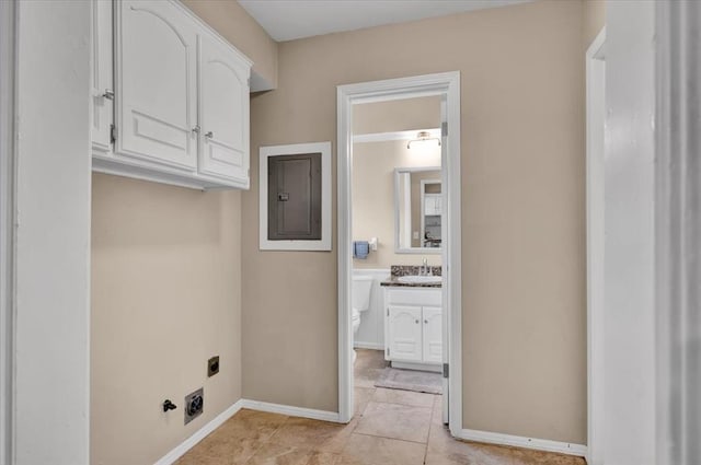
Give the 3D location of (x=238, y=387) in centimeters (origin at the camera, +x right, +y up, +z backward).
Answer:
(-75, -104, -258)

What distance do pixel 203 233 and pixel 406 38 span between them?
169 cm

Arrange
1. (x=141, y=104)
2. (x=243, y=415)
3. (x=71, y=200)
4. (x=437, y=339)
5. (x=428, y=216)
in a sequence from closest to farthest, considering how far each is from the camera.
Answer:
(x=71, y=200) → (x=141, y=104) → (x=243, y=415) → (x=437, y=339) → (x=428, y=216)

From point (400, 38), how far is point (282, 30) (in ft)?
2.45

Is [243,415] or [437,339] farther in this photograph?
[437,339]

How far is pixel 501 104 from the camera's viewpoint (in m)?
2.20

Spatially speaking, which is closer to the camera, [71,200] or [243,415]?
[71,200]

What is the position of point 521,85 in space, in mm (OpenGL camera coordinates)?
(962, 823, -2174)

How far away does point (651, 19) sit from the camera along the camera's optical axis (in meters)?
0.30

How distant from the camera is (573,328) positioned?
82.6 inches

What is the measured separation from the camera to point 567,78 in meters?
2.10

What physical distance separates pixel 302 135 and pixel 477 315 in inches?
61.3

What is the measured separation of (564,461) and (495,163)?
162cm

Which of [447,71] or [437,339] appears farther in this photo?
[437,339]

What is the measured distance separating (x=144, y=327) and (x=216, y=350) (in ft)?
1.99

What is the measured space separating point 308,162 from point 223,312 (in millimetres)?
1097

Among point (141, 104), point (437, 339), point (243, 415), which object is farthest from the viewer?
point (437, 339)

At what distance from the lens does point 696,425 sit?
0.27 m

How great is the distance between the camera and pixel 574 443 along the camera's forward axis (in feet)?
6.82

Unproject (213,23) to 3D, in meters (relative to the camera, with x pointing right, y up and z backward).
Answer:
(-0.71, 1.08, -2.00)

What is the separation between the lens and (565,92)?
6.91ft

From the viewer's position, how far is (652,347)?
0.97 feet

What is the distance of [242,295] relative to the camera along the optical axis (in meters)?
2.63
